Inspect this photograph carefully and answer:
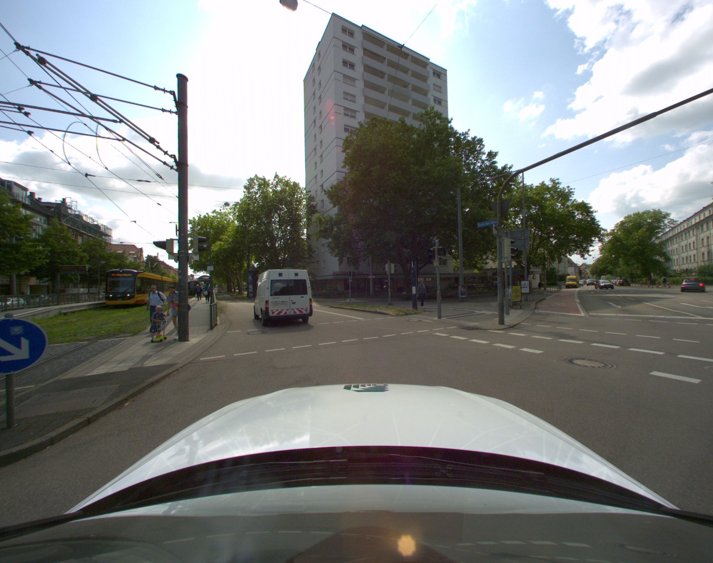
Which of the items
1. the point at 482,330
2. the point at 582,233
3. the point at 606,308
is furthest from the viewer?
the point at 582,233

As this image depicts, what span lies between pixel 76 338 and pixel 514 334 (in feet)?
48.5

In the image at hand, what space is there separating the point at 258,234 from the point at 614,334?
146 ft

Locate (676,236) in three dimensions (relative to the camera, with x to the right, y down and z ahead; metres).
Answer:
(91.73, -12.88, 76.04)

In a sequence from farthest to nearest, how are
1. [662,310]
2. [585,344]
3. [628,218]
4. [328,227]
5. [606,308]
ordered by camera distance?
[628,218]
[328,227]
[606,308]
[662,310]
[585,344]

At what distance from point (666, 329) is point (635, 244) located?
249 feet

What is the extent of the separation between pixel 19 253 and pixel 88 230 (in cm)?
4515

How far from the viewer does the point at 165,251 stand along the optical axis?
8214mm

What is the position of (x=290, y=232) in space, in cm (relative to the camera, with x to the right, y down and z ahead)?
(-1134, -820, 4669)

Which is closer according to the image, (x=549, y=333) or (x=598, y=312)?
(x=549, y=333)

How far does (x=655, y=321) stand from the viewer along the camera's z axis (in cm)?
987

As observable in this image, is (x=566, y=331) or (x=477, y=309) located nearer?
(x=566, y=331)

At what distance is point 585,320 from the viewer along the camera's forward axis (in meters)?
10.5

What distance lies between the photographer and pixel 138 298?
24989 millimetres

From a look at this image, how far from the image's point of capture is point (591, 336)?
7.66 metres

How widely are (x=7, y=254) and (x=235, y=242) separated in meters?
24.7

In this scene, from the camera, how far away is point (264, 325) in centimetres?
1179

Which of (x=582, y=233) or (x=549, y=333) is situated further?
(x=582, y=233)

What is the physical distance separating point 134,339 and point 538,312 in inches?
665

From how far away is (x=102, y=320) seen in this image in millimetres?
15499

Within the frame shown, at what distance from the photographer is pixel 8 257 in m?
31.8

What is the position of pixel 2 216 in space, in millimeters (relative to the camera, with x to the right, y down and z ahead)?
(-36647, -6673, 28891)

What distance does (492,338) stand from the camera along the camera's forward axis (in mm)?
7658
